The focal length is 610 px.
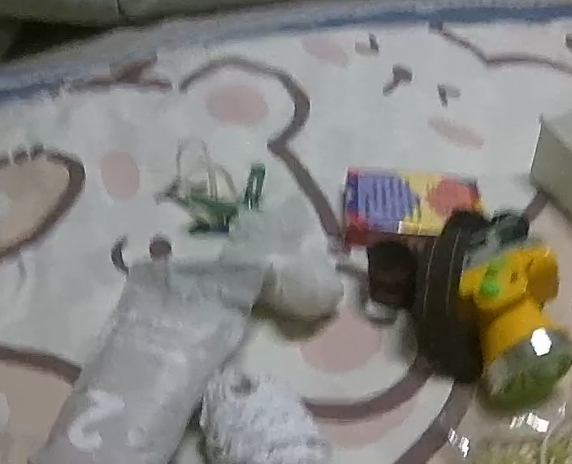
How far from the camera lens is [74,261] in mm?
367

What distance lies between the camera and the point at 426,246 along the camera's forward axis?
30.6 centimetres

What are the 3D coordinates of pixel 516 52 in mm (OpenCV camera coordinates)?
(229, -188, 563)

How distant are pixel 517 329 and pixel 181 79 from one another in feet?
1.088

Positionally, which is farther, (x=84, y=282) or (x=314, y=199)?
(x=314, y=199)

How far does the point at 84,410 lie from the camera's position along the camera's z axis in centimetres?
25.4

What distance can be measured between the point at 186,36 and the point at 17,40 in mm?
205

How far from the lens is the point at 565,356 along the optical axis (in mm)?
270

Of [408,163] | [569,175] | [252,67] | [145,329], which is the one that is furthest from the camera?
[252,67]

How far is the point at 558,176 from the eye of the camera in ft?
1.304

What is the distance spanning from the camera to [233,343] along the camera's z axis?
0.932 feet

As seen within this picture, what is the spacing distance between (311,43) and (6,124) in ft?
0.865

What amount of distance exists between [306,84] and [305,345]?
0.250 metres

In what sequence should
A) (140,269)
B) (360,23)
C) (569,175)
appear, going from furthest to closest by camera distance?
(360,23)
(569,175)
(140,269)

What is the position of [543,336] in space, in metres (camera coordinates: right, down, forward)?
(0.124, 0.046, 0.270)

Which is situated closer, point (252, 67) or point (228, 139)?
point (228, 139)

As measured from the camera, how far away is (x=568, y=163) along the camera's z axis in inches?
15.07

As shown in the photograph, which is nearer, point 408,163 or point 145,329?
point 145,329

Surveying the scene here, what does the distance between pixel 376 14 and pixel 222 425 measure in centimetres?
50.1

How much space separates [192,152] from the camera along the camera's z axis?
438 millimetres

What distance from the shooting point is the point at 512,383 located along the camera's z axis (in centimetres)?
27.1

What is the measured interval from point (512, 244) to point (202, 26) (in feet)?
1.496

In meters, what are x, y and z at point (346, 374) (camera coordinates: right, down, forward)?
(0.031, 0.071, 0.298)
